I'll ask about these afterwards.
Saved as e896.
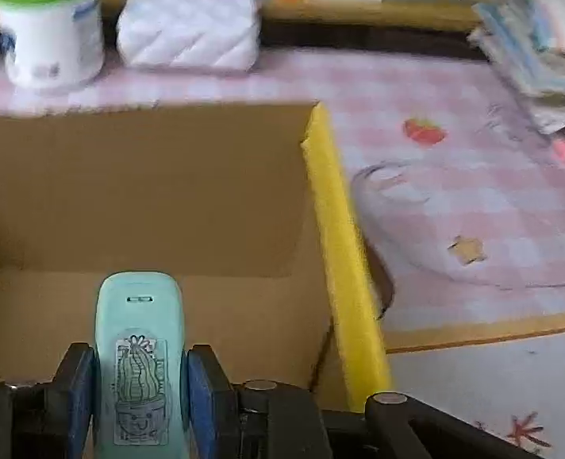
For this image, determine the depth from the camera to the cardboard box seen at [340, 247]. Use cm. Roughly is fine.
The distance between the camera and the cardboard box seen at [340, 247] comes out to 22 cm.

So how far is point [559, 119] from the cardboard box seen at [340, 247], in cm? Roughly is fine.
Between point [559, 119] and the cardboard box seen at [340, 247], the distance is 35 cm.

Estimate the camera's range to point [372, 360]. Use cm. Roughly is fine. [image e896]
Point [372, 360] sits 18 cm from the camera.

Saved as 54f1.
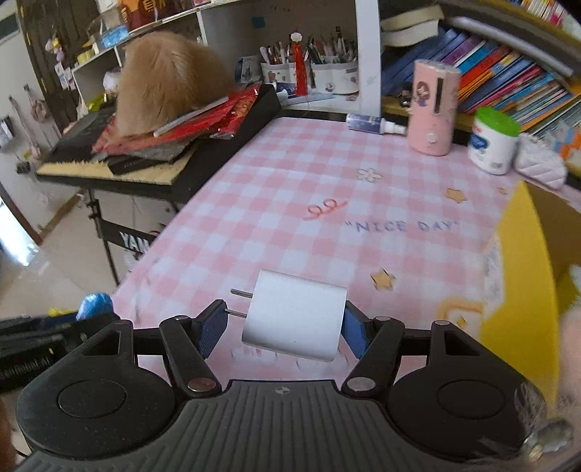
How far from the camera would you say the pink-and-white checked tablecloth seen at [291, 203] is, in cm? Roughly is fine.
From the look of it, the pink-and-white checked tablecloth seen at [291, 203] is 37 cm from the camera.

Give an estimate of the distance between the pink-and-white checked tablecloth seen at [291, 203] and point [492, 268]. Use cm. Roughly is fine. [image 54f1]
A straight line from the pink-and-white checked tablecloth seen at [291, 203] to point [492, 268] would be 27 cm long.

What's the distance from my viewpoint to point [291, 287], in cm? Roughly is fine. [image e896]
From where the picture was taken, point [291, 287] is about 35 cm away.

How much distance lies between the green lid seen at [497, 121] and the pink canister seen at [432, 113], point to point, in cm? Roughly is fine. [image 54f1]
Measured in 3D, the distance from the green lid seen at [497, 121] to the pink canister seen at [432, 113] is 13 cm.

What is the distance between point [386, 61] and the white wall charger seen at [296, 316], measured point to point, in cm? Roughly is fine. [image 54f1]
The straight-line distance between point [386, 61] and the white wall charger seen at [296, 316] is 59 cm.

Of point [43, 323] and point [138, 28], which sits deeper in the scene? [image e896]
Between point [43, 323] and point [138, 28], the one lying at greater depth is point [138, 28].

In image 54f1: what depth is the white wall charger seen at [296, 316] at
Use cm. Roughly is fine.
The camera sees the white wall charger seen at [296, 316] at a depth of 12 cm.

